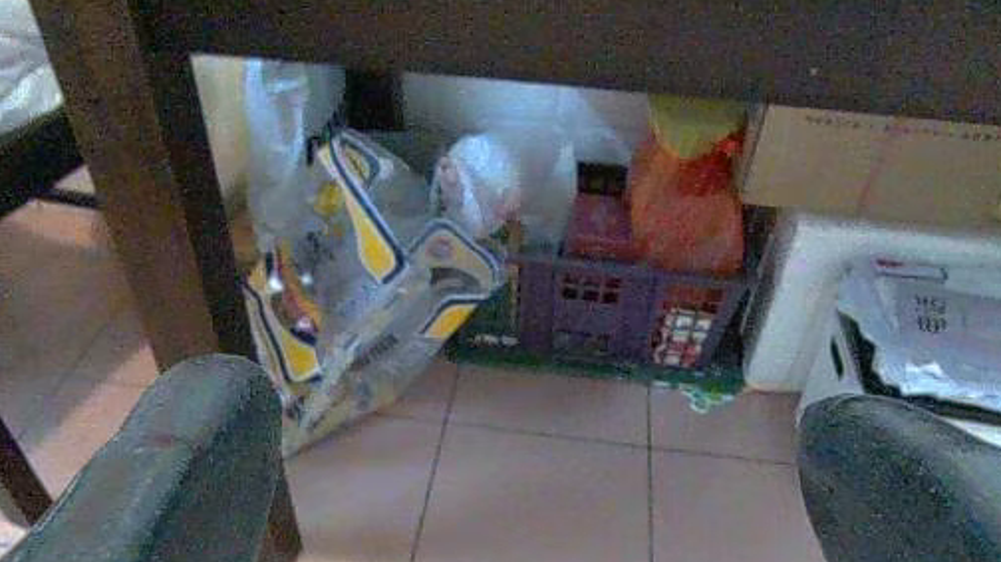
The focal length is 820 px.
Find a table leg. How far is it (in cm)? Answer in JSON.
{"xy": [134, 106], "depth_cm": 49.8}
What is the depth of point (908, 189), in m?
0.925
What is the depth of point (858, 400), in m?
0.099
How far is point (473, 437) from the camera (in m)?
1.039
